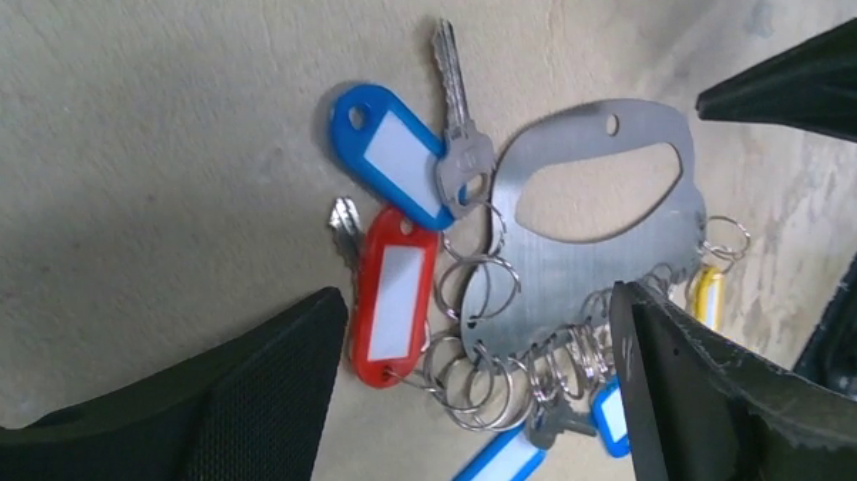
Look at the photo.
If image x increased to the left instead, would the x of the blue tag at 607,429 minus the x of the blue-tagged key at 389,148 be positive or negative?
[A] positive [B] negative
[B]
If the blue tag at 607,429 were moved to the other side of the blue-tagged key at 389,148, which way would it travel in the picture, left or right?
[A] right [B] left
[B]
